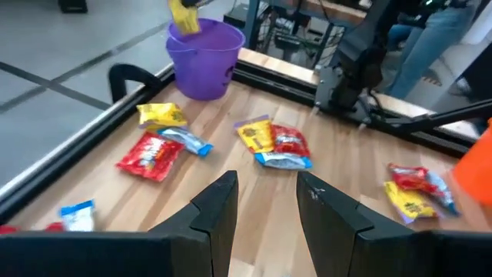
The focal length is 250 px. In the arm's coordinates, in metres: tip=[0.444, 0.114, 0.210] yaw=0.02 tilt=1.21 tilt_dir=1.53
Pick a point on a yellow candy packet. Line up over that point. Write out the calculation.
Yellow candy packet: at (254, 129)
Spot straight below the gripper: below the picture
Offset right in the picture ≈ 0.032 m
Offset up in the picture ≈ 0.291 m
Picture right, in the arm's axes = (cos(yaw), sin(yaw)) = (cos(0.02), sin(0.02)) = (1.000, 0.020)
Picture up, in the arm's axes = (-sin(yaw), cos(yaw)) = (-0.020, 1.000)
Move = offset right · picture right + offset up · picture up = 0.032 · (1.000, 0.020) + 0.291 · (-0.020, 1.000) = (0.026, 0.292) m
Goal = tip + move = (0.444, 0.114) + (0.026, 0.292) = (0.470, 0.406) m
Distance to move = √(0.026² + 0.292²) = 0.293 m
Lined up already (within 0.02 m)? 0.293 ≥ 0.02, so no
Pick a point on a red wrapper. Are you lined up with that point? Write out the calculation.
Red wrapper: at (147, 161)
Spot straight below the gripper: below the picture
Offset right in the picture ≈ -0.126 m
Offset up in the picture ≈ 0.181 m
Picture right, in the arm's axes = (cos(yaw), sin(yaw)) = (cos(0.02), sin(0.02)) = (1.000, 0.020)
Picture up, in the arm's axes = (-sin(yaw), cos(yaw)) = (-0.020, 1.000)
Move = offset right · picture right + offset up · picture up = -0.126 · (1.000, 0.020) + 0.181 · (-0.020, 1.000) = (-0.130, 0.178) m
Goal = tip + move = (0.444, 0.114) + (-0.130, 0.178) = (0.314, 0.292) m
Distance to move = √((-0.130)² + 0.178²) = 0.220 m
Lined up (within 0.02 m)? 0.220 ≥ 0.02, so no
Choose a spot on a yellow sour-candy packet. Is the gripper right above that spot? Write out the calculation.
Yellow sour-candy packet: at (185, 15)
Spot straight below the gripper: below the picture
Offset right in the picture ≈ -0.109 m
Offset up in the picture ≈ 0.366 m
Picture right, in the arm's axes = (cos(yaw), sin(yaw)) = (cos(0.02), sin(0.02)) = (1.000, 0.020)
Picture up, in the arm's axes = (-sin(yaw), cos(yaw)) = (-0.020, 1.000)
Move = offset right · picture right + offset up · picture up = -0.109 · (1.000, 0.020) + 0.366 · (-0.020, 1.000) = (-0.116, 0.364) m
Goal = tip + move = (0.444, 0.114) + (-0.116, 0.364) = (0.328, 0.478) m
Distance to move = √((-0.116)² + 0.364²) = 0.382 m
Lined up (within 0.02 m)? 0.382 ≥ 0.02, so no
